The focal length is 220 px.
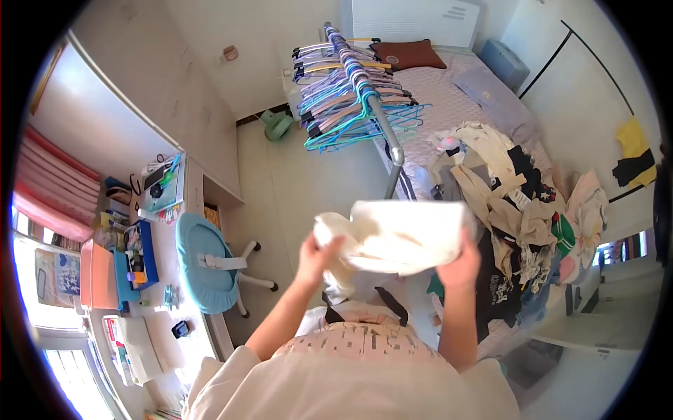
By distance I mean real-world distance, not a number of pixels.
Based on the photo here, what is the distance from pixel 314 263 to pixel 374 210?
0.169 m

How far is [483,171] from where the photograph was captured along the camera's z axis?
0.729 metres

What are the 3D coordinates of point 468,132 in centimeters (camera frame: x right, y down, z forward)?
(56.3, -35.9, 79.6)

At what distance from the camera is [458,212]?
0.289 metres

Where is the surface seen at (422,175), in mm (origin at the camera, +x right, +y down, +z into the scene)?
(361, -166, 913)

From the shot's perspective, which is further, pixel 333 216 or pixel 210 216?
pixel 210 216

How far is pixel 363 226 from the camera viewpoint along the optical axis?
1.771 ft

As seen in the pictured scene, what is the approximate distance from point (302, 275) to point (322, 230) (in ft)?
0.300

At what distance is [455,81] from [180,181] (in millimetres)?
1594

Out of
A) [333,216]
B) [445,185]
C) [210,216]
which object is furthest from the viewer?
[210,216]

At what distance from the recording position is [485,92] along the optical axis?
968 mm

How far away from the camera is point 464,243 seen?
0.284m

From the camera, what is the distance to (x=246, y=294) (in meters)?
1.263

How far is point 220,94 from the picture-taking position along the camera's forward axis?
1139 millimetres

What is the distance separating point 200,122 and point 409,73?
4.241ft

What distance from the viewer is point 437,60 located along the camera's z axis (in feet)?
3.509

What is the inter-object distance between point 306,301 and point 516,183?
0.874 metres

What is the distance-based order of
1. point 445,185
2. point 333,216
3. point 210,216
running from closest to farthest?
point 333,216
point 445,185
point 210,216

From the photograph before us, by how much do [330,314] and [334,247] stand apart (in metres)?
0.173

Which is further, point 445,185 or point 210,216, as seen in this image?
point 210,216

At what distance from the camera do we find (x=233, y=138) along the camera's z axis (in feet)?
4.789

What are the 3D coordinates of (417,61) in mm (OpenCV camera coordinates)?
(480, -962, 1066)
